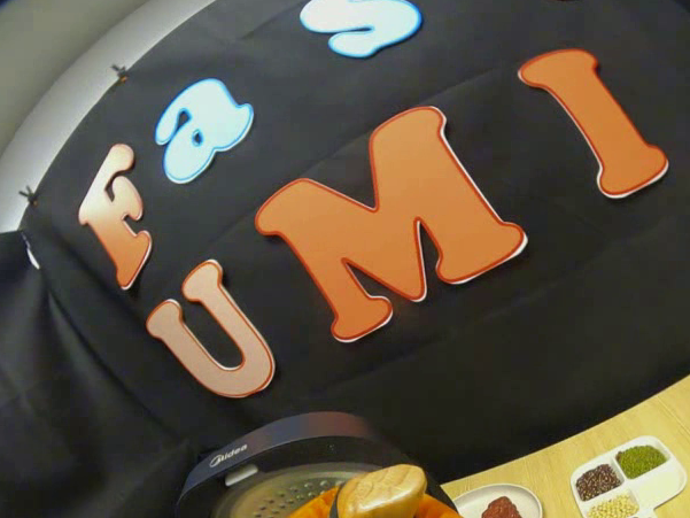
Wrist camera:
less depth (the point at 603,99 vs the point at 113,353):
the point at 603,99
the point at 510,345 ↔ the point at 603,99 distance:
534 millimeters
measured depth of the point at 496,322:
565 millimeters
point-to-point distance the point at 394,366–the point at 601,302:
395 millimeters
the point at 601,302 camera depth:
509 millimeters
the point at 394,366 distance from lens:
624 millimeters
